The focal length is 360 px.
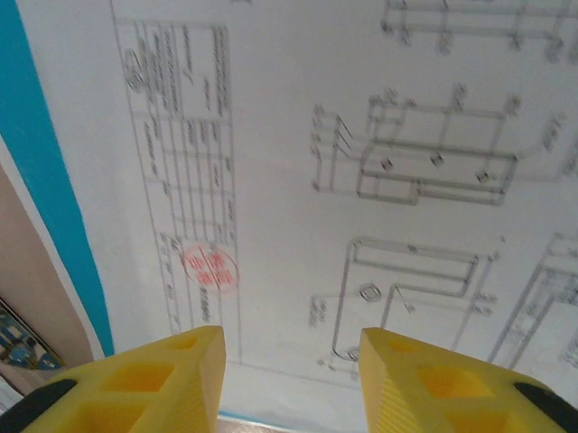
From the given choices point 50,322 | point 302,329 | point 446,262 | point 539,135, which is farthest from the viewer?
point 50,322

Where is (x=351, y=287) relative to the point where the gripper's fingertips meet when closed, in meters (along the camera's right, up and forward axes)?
(0.023, 0.007, 0.040)

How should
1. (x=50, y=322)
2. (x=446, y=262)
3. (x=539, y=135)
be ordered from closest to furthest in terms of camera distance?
(x=539, y=135), (x=446, y=262), (x=50, y=322)

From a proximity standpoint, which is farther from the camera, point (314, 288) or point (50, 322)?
point (50, 322)

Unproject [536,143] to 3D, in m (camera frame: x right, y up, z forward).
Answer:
(0.067, 0.020, 0.095)

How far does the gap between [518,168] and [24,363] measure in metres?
0.279

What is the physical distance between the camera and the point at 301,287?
0.139 m

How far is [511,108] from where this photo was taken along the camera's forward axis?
0.302ft

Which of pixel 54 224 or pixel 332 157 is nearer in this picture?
pixel 332 157

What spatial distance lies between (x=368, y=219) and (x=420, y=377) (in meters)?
0.058

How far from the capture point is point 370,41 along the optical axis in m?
0.092

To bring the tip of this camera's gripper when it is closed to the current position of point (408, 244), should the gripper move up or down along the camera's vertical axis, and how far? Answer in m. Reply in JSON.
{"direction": "up", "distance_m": 0.024}

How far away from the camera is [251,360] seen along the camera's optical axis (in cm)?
17.0

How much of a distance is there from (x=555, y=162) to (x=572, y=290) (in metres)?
0.046

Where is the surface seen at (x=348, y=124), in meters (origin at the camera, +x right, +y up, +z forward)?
(0.018, 0.027, 0.104)

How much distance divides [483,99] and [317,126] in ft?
0.147

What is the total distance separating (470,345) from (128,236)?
0.143 meters

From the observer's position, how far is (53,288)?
0.178 meters

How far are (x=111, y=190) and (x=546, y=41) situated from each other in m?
0.144

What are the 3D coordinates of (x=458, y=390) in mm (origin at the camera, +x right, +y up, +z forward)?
(34, -35, 70)

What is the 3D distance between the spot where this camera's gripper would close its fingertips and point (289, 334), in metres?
0.063

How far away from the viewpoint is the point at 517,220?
0.106m

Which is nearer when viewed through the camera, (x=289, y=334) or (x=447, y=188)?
(x=447, y=188)

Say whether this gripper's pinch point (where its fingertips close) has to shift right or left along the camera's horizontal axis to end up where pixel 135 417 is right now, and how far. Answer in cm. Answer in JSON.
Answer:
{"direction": "left", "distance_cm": 2.6}

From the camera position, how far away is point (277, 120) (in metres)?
0.108

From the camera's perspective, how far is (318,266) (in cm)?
13.2

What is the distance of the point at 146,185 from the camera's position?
132mm
